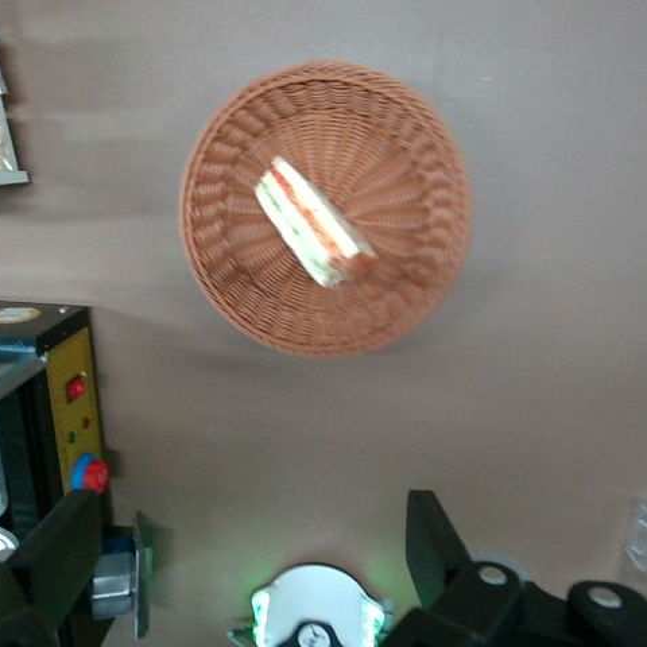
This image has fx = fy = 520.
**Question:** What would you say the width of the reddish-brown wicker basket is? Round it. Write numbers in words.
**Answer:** twenty-nine centimetres

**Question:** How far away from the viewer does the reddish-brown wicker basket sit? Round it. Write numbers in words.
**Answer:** fifty-three centimetres

